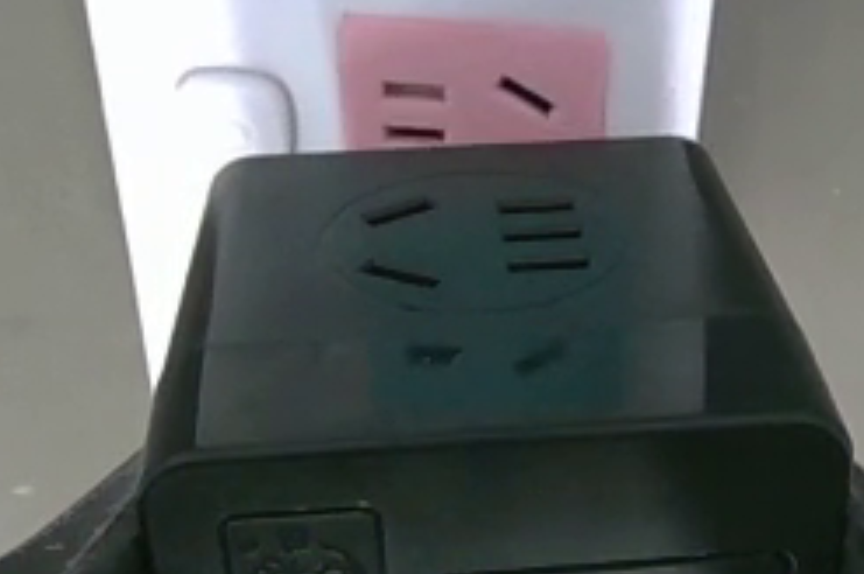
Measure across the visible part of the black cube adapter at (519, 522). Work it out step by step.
Actual span ~ 5.6 cm
Opposite edges: (156, 556), (843, 492)
Apparent span = sqrt((843 - 156)**2 + (556 - 492)**2) = 690 px
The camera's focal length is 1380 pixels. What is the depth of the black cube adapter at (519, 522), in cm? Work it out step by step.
Distance = focal length * actual span / apparent span = 1380 * 5.6 / 690 = 11.2 cm
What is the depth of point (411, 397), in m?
0.112
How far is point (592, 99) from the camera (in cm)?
17.2
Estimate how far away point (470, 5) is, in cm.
16.5
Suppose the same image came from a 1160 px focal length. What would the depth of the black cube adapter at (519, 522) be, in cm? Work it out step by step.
Distance = focal length * actual span / apparent span = 1160 * 5.6 / 690 = 9.4 cm
